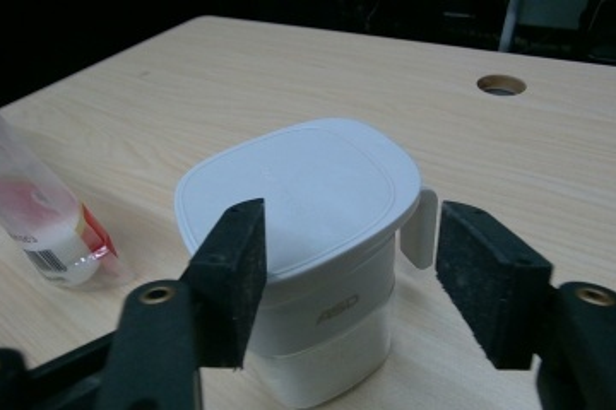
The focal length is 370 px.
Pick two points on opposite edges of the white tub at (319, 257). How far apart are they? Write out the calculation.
Physical span ≈ 13.0 cm
Edges: (262, 135), (388, 356)
Span in the image = sqrt((388 - 262)^2 + (356 - 135)^2) = 254 px
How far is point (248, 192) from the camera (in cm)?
14.8
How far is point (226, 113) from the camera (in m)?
0.41
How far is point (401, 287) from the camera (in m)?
0.23
